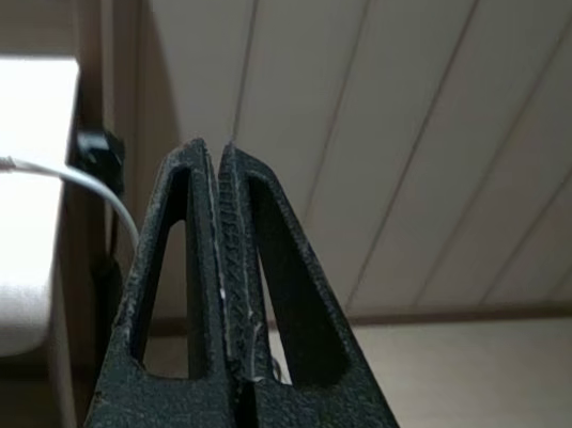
the point at (497, 260) depth - 112.3 centimetres
dist the point at (439, 125) to the point at (532, 144) - 12.6 centimetres
the point at (436, 301) vs the point at (504, 62) farther - the point at (436, 301)
Euclidean the point at (185, 2)–the point at (497, 260) - 66.4 centimetres
